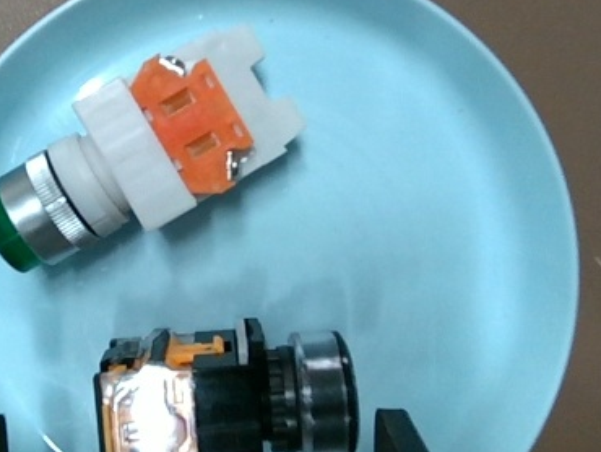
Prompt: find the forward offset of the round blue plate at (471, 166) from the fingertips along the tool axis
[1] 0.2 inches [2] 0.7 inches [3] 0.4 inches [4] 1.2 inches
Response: 4

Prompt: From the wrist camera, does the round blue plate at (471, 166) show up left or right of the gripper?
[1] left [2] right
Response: 2

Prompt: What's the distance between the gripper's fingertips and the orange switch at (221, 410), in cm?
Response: 1.2 centimetres

